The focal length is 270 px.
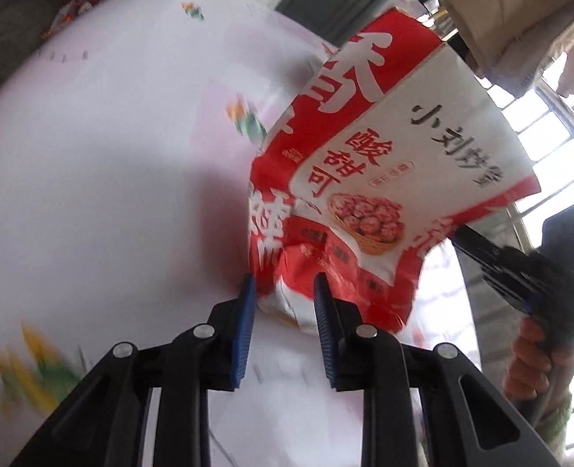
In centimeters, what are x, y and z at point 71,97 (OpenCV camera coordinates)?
(-14.9, -9.1, 12.2)

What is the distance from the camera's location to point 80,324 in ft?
0.298

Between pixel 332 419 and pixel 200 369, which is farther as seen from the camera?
pixel 332 419

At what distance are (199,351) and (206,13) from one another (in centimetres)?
41.4

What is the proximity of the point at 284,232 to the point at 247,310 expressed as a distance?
6.3cm

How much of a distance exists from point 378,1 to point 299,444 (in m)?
1.180

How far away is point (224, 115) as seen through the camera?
20.7 cm

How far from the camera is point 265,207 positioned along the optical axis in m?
0.151

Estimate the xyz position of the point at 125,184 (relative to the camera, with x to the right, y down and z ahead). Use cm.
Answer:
(-9.3, -2.7, 13.3)

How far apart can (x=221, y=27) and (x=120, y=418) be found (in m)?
0.401

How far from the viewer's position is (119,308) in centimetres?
10.7

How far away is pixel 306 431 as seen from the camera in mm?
133

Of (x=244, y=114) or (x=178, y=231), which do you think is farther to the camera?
(x=244, y=114)

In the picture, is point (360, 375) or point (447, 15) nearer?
point (360, 375)

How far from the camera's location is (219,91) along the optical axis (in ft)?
0.710

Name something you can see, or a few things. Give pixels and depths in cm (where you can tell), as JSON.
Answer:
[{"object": "pink table", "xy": [88, 183], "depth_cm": 11.7}, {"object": "barred window", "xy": [569, 183]}]

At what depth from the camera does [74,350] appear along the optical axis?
84 millimetres

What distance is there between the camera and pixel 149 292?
12.0cm
